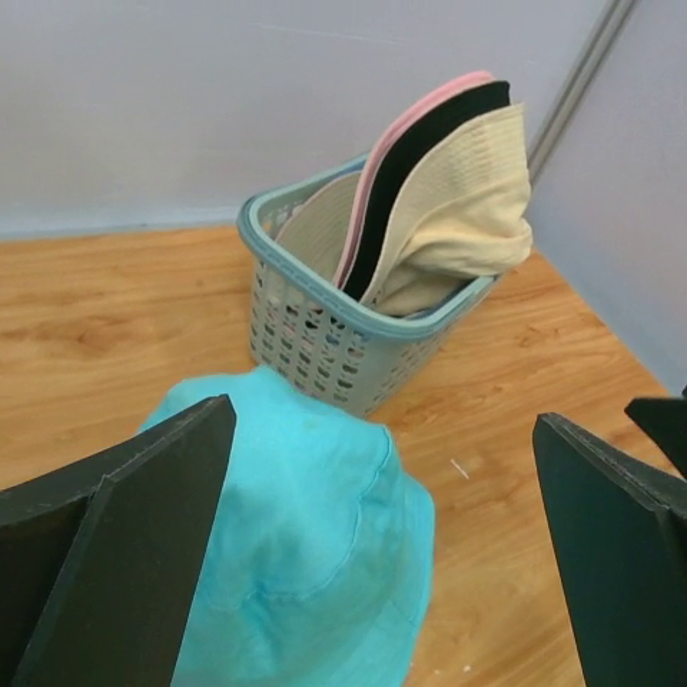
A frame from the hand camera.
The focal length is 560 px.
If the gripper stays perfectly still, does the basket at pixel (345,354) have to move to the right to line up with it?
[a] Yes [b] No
[a] Yes
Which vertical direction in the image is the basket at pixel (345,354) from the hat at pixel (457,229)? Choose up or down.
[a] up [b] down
[b] down
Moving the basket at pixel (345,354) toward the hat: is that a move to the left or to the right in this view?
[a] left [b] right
[b] right
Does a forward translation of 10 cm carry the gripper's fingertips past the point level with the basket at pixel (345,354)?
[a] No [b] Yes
[a] No
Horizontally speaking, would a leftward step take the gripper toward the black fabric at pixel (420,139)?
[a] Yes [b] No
[b] No
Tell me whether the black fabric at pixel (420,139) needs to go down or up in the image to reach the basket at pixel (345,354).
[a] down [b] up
[a] down
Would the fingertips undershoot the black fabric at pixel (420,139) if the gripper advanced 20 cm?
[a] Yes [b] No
[a] Yes
